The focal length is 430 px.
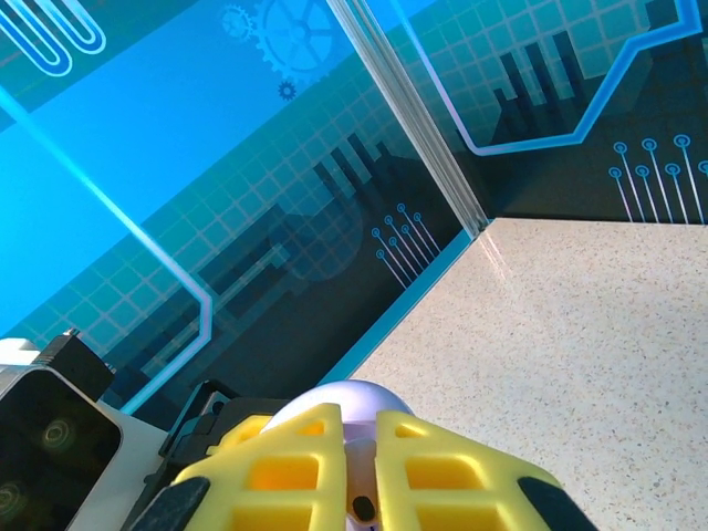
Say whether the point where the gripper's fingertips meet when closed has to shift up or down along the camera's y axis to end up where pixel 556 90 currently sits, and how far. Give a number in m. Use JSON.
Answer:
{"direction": "up", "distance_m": 0.281}

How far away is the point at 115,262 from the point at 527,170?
2.205 ft

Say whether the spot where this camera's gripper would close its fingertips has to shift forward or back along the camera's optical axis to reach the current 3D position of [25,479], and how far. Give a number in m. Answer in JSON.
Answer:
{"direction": "forward", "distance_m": 0.029}

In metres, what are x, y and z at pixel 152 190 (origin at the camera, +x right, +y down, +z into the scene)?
(-0.304, -0.118, 0.643)

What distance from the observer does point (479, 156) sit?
0.799 meters

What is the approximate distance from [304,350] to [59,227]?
1.407 feet

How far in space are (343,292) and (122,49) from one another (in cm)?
51.4

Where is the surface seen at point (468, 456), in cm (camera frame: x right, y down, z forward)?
(1.8, 3.0, 7.0)

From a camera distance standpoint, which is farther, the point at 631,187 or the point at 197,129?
the point at 197,129

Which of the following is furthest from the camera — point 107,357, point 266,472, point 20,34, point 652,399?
point 107,357

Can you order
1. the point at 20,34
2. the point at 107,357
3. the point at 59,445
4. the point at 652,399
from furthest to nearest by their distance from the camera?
the point at 107,357, the point at 20,34, the point at 652,399, the point at 59,445

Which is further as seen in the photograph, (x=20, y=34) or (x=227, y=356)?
(x=227, y=356)

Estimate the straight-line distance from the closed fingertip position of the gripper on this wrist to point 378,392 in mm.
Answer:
16

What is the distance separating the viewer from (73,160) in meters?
0.592

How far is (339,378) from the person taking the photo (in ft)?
2.578

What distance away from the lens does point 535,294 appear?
0.643 metres

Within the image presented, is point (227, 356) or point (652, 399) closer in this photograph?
point (652, 399)

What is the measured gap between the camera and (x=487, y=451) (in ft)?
0.231

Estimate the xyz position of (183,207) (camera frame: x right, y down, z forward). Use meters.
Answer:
(-0.267, -0.097, 0.667)

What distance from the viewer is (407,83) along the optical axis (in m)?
0.785

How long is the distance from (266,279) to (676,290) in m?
0.585

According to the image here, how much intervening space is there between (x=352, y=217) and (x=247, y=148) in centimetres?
22.3

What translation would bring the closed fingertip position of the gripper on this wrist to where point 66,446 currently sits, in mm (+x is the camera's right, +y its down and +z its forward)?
(-92, 21, 41)

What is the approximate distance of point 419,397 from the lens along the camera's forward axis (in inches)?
24.53

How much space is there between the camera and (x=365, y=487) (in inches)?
3.47

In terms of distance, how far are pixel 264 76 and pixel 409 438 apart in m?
0.727

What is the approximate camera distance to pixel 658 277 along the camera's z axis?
0.542 meters
